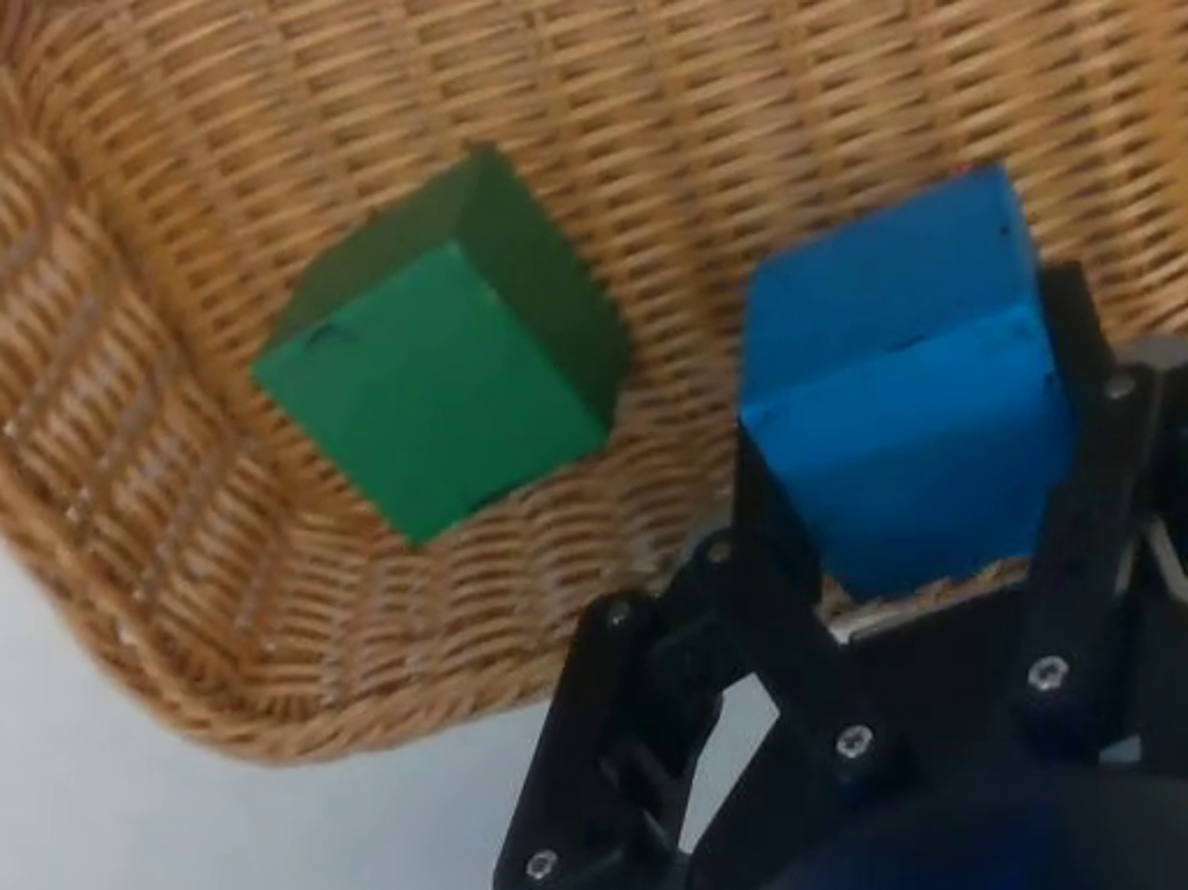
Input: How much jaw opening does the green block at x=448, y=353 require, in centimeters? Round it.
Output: 7 cm
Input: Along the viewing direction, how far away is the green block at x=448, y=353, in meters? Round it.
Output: 0.26 m
